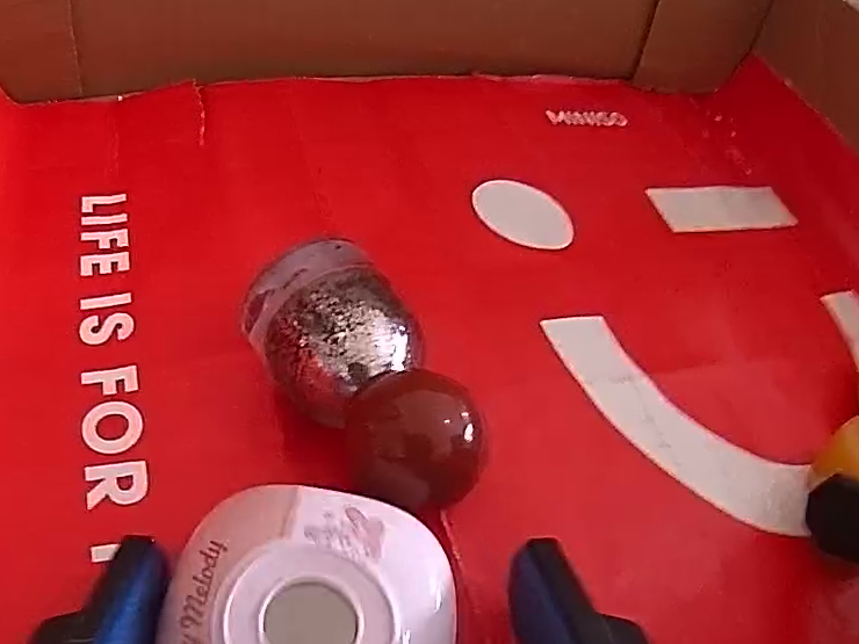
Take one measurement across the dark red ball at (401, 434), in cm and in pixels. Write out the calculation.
Actual span ≈ 2.7 cm
Edges: (344, 410), (482, 468)
Span in pixels = sqrt((482 - 344)^2 + (468 - 410)^2) = 150 px
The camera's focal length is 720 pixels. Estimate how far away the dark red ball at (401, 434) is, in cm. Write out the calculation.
Distance = focal length * actual span / span in pixels = 720 * 2.7 / 150 = 13.0 cm
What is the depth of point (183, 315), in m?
0.165
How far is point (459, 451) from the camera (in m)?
0.127
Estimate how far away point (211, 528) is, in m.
0.113
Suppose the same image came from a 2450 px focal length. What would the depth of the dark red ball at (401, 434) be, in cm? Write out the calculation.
Distance = focal length * actual span / span in pixels = 2450 * 2.7 / 150 = 44.1 cm
